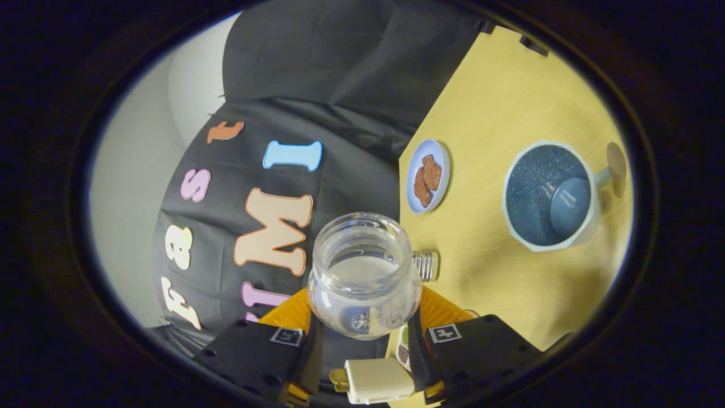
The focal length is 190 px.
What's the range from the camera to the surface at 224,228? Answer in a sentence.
Seen from the camera, the surface at 224,228 lies at a depth of 60.4 cm.
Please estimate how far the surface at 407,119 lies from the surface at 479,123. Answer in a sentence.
A straight line from the surface at 407,119 to the surface at 479,123 would be 73.9 cm long.
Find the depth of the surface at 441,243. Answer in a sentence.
The distance from the camera to the surface at 441,243 is 35.7 cm.
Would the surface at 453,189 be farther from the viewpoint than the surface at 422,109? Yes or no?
No.
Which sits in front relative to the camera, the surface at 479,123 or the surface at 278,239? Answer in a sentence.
Between the surface at 278,239 and the surface at 479,123, the nearer to the camera turns out to be the surface at 479,123.
